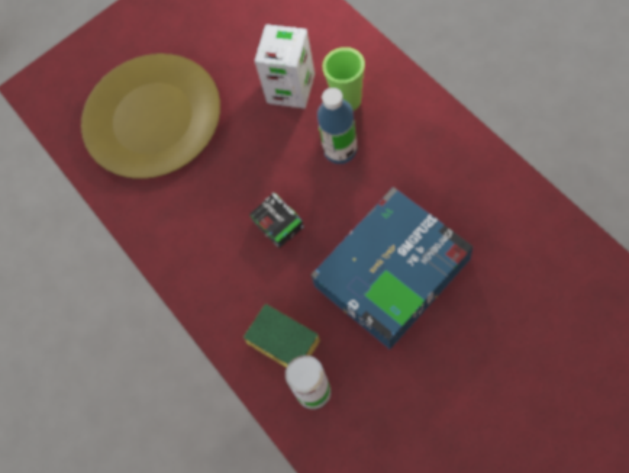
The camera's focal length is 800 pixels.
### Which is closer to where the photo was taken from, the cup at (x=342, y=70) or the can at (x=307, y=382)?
Looks like the can.

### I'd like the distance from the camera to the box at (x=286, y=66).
Estimated at 1.33 m.

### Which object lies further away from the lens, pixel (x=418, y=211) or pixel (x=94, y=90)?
It would be pixel (x=94, y=90).

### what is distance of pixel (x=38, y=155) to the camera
Close to 2.45 m.

